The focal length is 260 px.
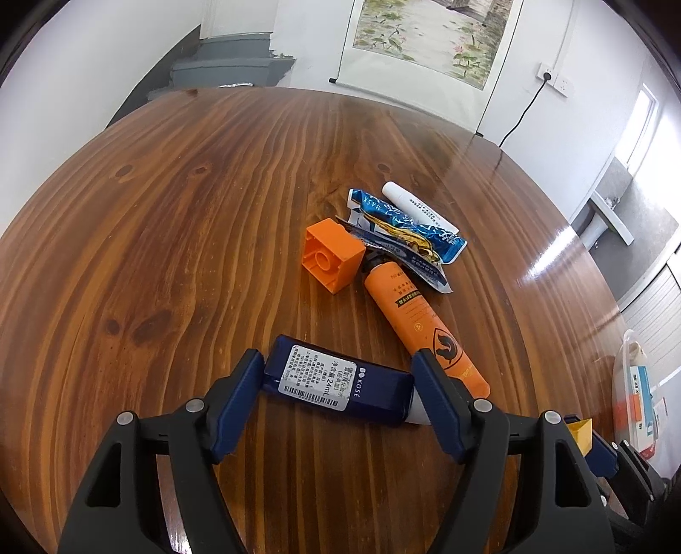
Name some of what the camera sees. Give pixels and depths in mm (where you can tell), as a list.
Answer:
- wooden table (191, 212): 183 mm
- white basin (613, 217)

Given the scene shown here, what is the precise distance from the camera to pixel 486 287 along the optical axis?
195 millimetres

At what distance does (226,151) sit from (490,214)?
1.072ft

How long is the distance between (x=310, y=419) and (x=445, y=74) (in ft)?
4.280

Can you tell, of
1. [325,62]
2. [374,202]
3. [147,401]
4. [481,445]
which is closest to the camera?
[481,445]

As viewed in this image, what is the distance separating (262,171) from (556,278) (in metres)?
0.356

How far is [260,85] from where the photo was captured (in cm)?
102.8

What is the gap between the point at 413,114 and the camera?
0.546 metres

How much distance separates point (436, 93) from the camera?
0.891m

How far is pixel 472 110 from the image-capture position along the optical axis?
860 mm

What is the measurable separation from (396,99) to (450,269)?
1.195 m

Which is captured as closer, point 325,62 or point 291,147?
point 291,147

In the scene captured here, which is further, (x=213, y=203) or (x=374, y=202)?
(x=213, y=203)

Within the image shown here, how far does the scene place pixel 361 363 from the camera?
0.116 m

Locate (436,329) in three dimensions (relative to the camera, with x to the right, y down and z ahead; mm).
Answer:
(56, 25, 137)

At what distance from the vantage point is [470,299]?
7.18 inches

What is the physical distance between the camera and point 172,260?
15.3cm

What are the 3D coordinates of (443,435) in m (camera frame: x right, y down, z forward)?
(0.036, 0.050, 0.072)
